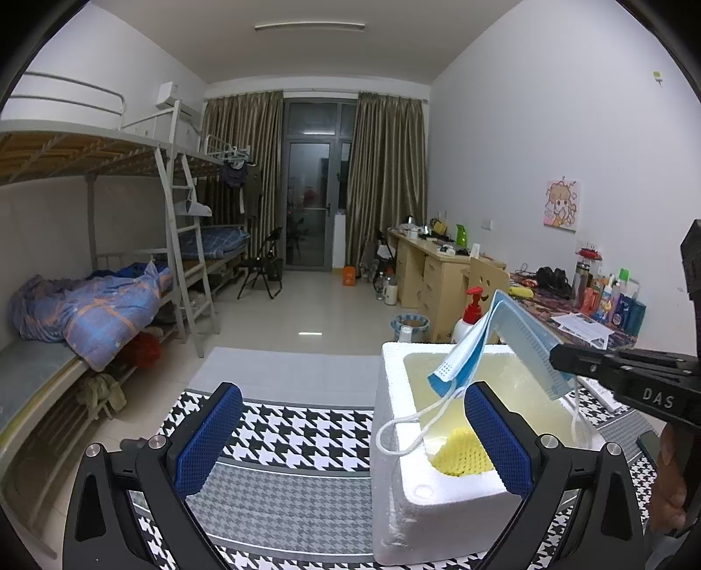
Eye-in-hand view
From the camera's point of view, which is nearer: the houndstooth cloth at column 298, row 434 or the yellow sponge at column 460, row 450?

Looking at the houndstooth cloth at column 298, row 434 and the yellow sponge at column 460, row 450, the camera sits closer to the yellow sponge.

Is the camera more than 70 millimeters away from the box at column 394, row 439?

yep

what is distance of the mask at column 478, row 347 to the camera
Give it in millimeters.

The mask at column 478, row 347 sits 176 millimeters from the camera.

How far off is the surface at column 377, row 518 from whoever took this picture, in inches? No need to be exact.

Measured from the camera, the surface at column 377, row 518 is 7 inches away.

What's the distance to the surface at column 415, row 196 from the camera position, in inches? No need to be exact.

The z-distance from the camera to the surface at column 415, row 196 is 141 inches.

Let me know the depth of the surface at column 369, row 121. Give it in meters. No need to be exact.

The distance between the lens and the surface at column 369, row 121 is 3.16 meters.

